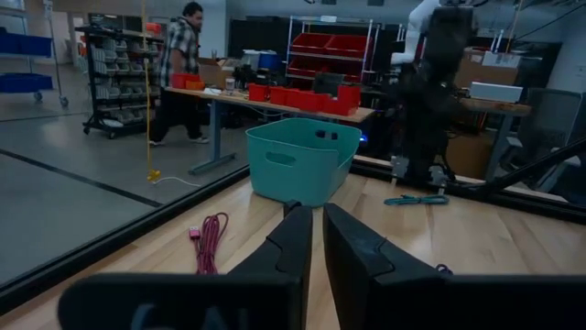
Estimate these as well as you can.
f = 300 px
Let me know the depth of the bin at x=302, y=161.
0.51 m

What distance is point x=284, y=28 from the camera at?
4.37 m

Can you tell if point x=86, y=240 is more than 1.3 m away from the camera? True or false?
True

